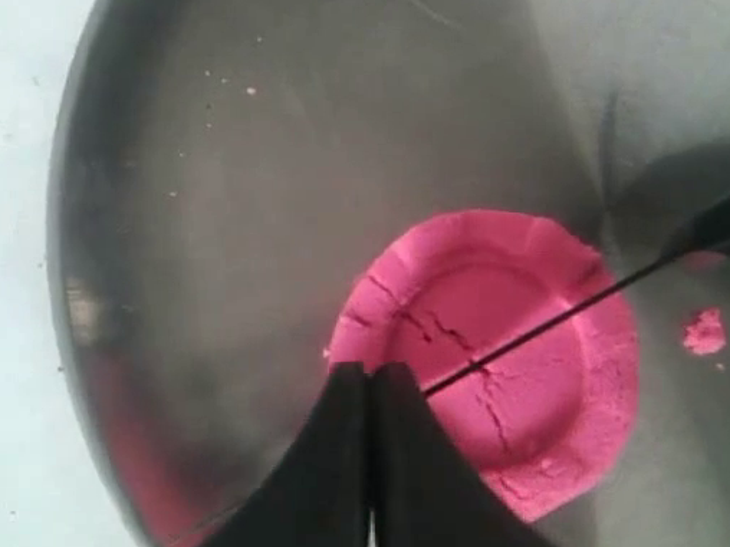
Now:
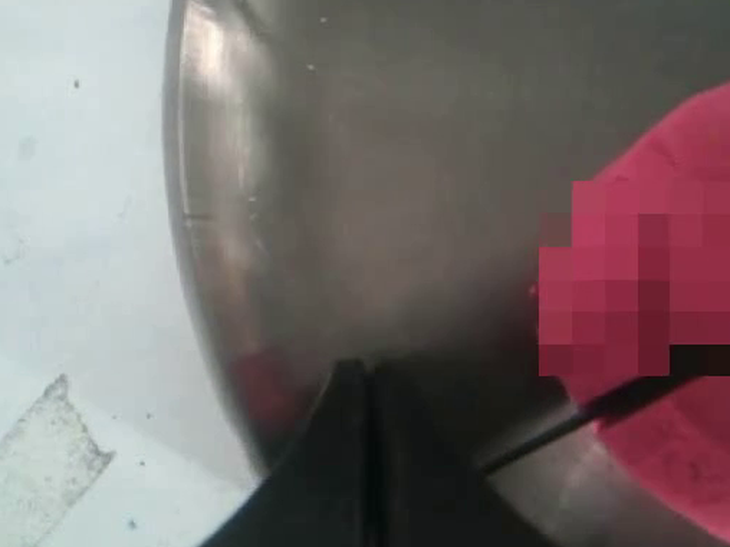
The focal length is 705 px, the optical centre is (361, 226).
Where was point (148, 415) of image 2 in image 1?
[13, 512]
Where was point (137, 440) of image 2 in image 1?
[3, 534]
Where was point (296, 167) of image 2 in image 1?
[138, 293]
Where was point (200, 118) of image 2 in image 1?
[53, 252]
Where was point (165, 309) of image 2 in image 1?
[25, 419]
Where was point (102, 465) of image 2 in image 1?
out of view
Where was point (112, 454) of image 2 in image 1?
out of view
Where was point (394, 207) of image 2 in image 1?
[220, 325]
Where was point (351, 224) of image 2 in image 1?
[185, 340]
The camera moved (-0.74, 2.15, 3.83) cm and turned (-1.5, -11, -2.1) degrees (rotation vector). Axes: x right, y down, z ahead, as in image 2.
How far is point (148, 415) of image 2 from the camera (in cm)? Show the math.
Same point in image 1: (13, 512)
Lens distortion: small
With the camera's turn undone = (13, 512) rotated by (1.5, 11, 2.1) degrees = (162, 462)
Shift in y = 462 - 415 = 47 px
Pixels from centre = 462 - 226 = 236 px
Depth = (focal length * move down - pixels from centre * move ahead) / shift = (705 * 2.15 - 236 * 3.83) / 47 = (1515.75 - 903.88) / 47 = 611.87 / 47 = 13.0 cm
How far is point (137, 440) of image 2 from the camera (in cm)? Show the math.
Same point in image 1: (3, 534)
Lens distortion: small
With the camera's turn undone = (3, 534) rotated by (1.5, 11, 2.1) degrees = (153, 481)
Shift in y = 481 - 440 = 41 px
Pixels from centre = 481 - 226 = 255 px
Depth = (focal length * move down - pixels from centre * move ahead) / shift = (705 * 2.15 - 255 * 3.83) / 41 = (1515.75 - 976.65) / 41 = 539.1 / 41 = 13.1 cm
